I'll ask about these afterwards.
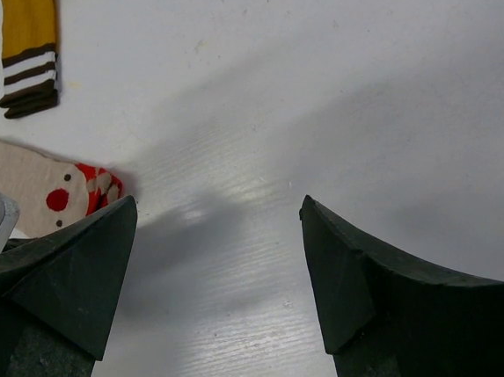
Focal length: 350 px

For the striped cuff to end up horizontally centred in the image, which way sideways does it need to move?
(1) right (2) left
1
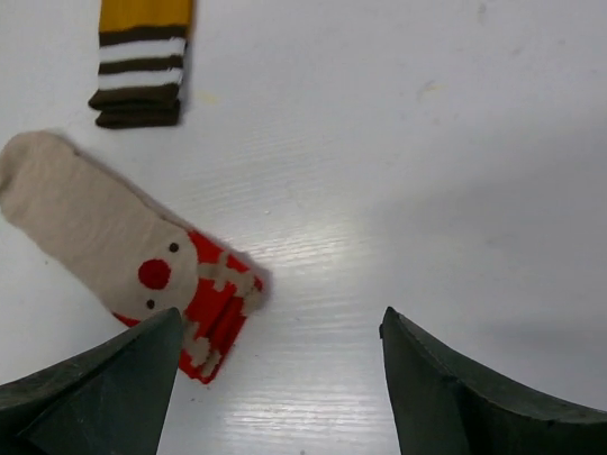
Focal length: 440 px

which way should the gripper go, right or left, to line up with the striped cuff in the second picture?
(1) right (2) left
2
